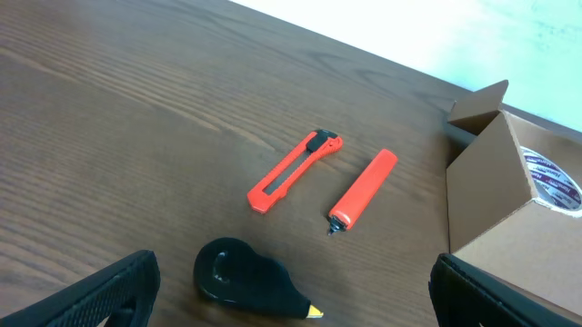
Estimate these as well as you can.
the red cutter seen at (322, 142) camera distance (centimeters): 32.6
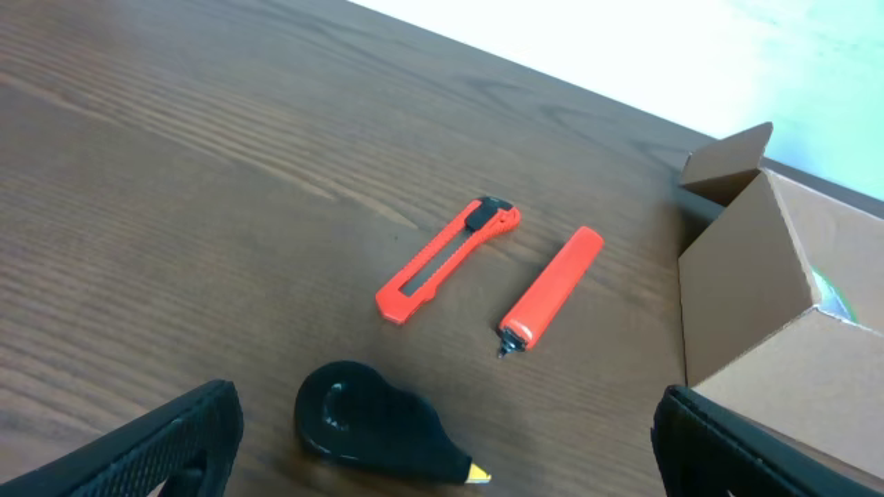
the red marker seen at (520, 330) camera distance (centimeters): 25.2
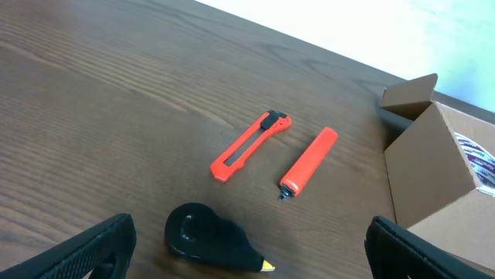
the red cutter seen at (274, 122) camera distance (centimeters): 32.5
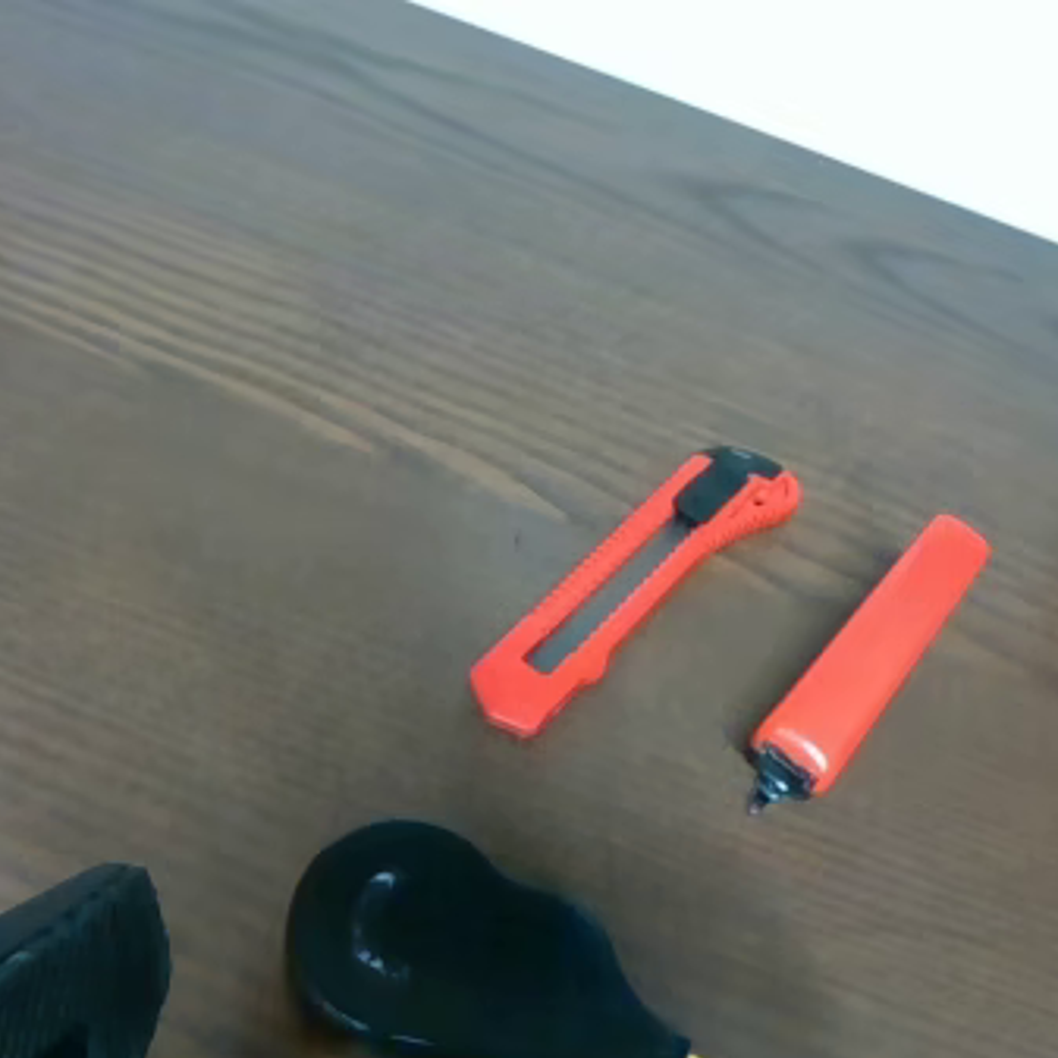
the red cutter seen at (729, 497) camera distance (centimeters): 32.5
